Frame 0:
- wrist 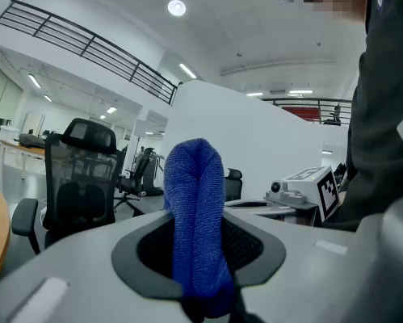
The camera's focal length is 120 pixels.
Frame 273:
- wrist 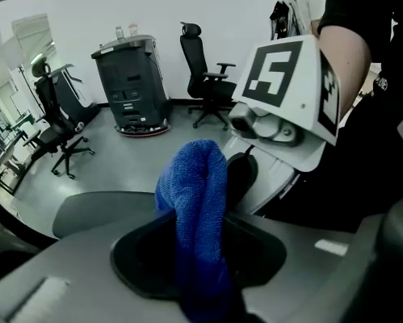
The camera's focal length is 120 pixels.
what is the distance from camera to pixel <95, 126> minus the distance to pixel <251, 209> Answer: 55.1 inches
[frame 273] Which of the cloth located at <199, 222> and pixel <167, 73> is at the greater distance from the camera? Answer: pixel <167, 73>
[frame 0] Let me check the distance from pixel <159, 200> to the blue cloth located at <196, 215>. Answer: 117.5 inches
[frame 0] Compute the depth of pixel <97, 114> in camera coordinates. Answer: 163.5 inches
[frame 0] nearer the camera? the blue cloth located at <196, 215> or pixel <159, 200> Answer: the blue cloth located at <196, 215>
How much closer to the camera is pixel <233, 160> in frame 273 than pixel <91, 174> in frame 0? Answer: 18.0 inches
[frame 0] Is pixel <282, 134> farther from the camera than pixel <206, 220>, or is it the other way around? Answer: pixel <282, 134>
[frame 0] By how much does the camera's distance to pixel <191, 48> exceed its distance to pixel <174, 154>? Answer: 137.4 inches
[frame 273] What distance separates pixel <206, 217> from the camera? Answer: 3.2 inches
